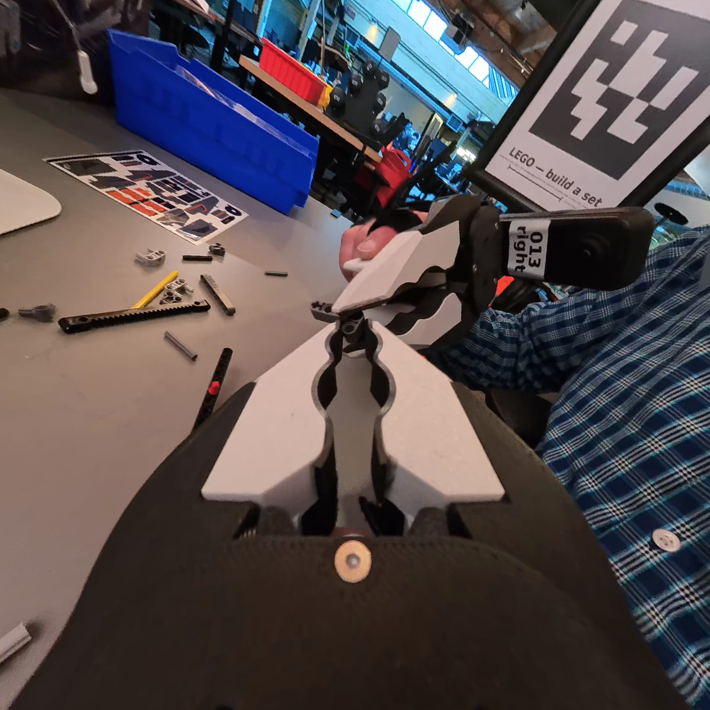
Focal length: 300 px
Along the viewing direction, how far away is the tabletop @ <96, 384>? No need to be exact.
19cm
From the camera, how far is the small dark grey connector @ <351, 329>? No need to be exact.
14cm
Out of the spot at <558, 330> and the spot at <478, 227>, which one is the farther away?
the spot at <558, 330>
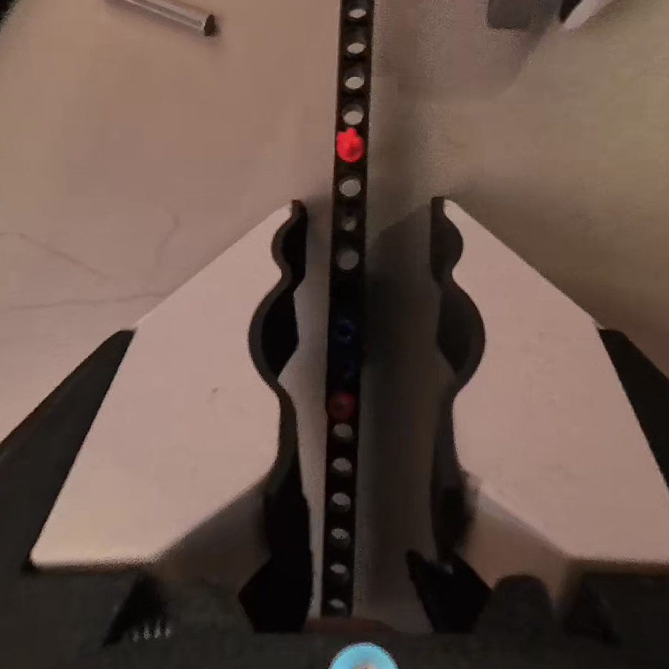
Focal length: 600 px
Along the viewing direction, how far away is the spot at <328, 326>? No need to be exact.
14cm
From the camera, how far is the black beam @ <349, 252>? No need to be exact.
15cm
